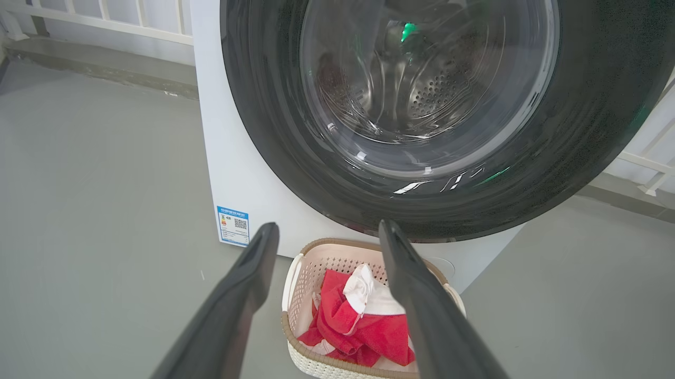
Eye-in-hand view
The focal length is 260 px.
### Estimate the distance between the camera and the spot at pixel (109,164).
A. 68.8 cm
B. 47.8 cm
A.

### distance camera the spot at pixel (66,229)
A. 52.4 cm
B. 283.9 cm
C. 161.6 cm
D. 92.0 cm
A.

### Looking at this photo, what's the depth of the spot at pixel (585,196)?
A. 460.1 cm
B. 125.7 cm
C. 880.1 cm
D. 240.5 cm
B.

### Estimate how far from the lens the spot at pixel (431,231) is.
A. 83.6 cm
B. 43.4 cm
B.

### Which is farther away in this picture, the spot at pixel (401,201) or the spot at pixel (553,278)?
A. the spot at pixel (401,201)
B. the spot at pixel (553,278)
B.

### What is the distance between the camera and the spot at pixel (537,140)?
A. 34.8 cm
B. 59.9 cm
A.

